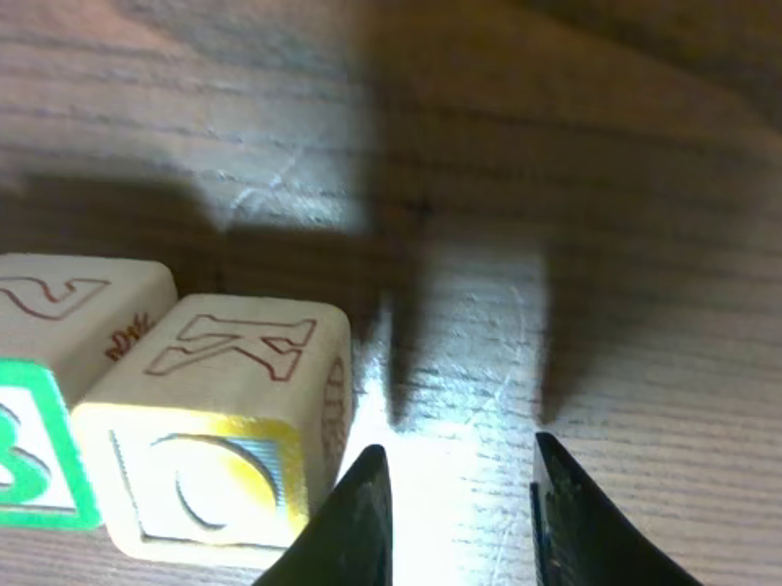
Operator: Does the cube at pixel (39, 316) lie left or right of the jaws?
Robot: Left
